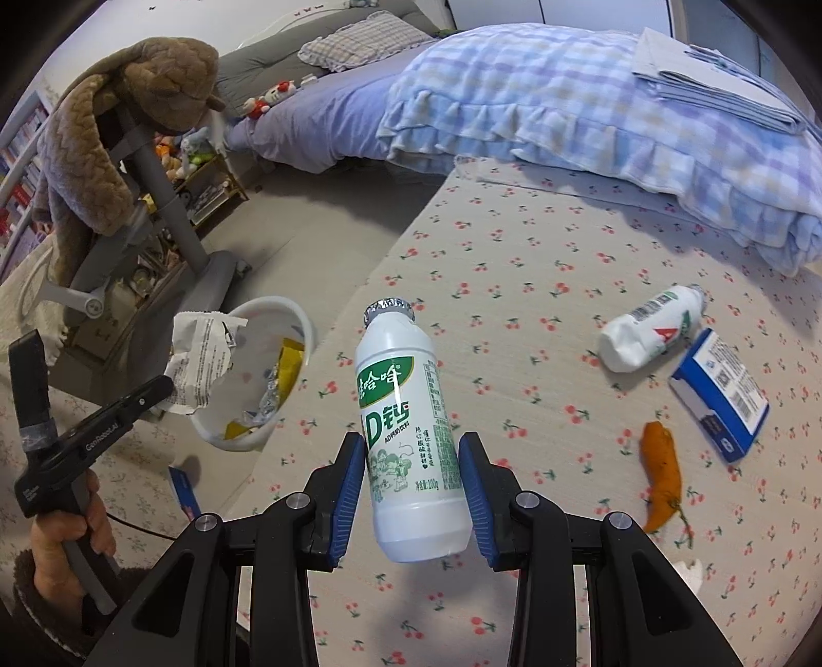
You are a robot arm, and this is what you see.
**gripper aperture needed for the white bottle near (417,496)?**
3.2 centimeters

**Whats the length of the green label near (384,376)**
2.6 centimeters

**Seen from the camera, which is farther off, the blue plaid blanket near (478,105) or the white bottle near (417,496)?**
the blue plaid blanket

